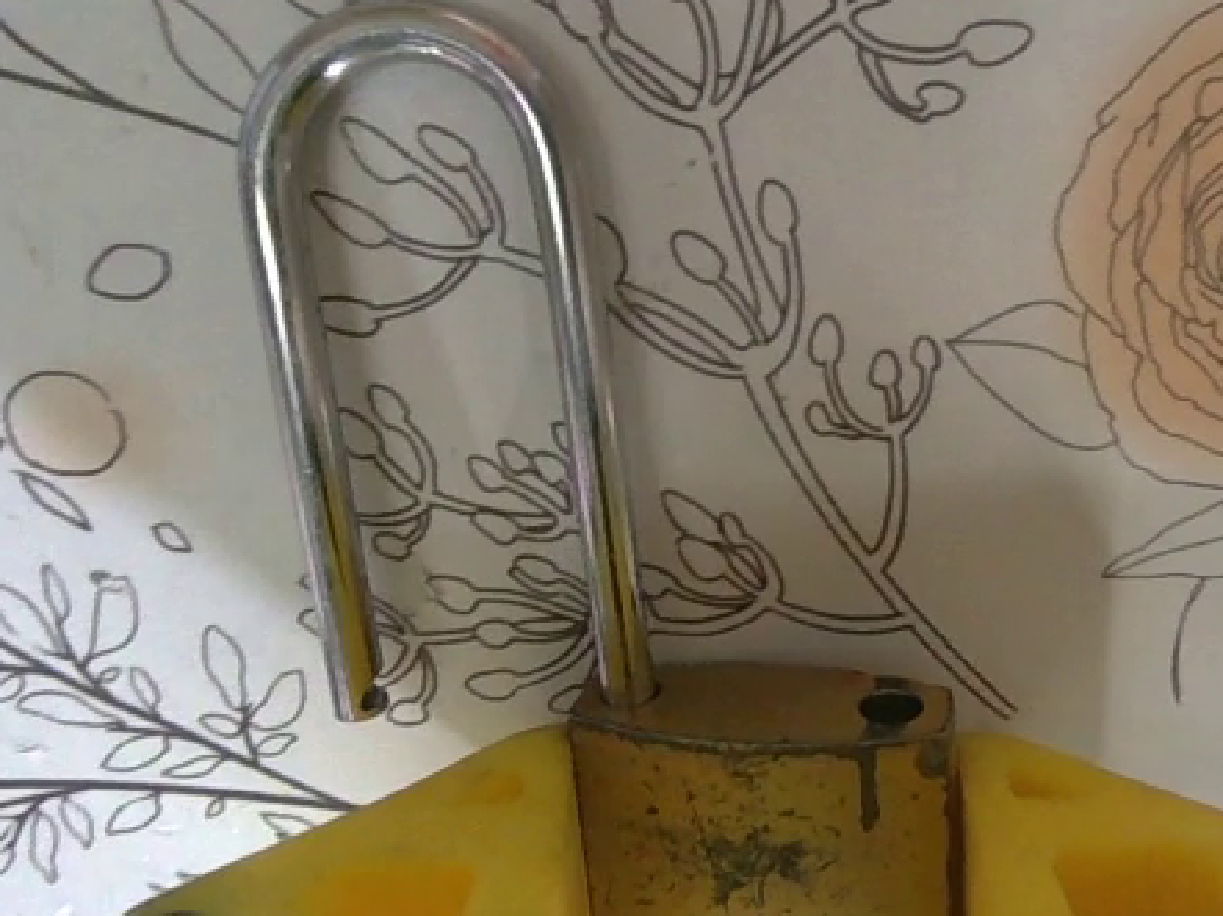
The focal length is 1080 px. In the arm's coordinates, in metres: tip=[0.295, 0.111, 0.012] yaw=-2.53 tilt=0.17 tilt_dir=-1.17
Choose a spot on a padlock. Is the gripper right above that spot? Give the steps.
Padlock: at (762, 848)
Where the gripper would land: (768, 790)
Error right in the picture ≈ -0.001 m
Error up in the picture ≈ 0.006 m, ignoring height (the point only appears below the landing spot because of the viewpoint)
Picture right, in the arm's axes = (cos(yaw), sin(yaw)) = (cos(-2.53), sin(-2.53)) = (-0.819, -0.574)
Picture up, in the arm's axes = (-sin(yaw), cos(yaw)) = (0.574, -0.819)
Move = error right · picture right + error up · picture up = -0.001 · (-0.819, -0.574) + 0.006 · (0.574, -0.819) = (0.004, -0.004) m
New position = tip + move = (0.295, 0.111) + (0.004, -0.004) = (0.299, 0.107) m
Distance to move = √(0.004² + (-0.004)²) = 0.006 m
Lined up (within 0.02 m)? 0.006 < 0.02, so yes
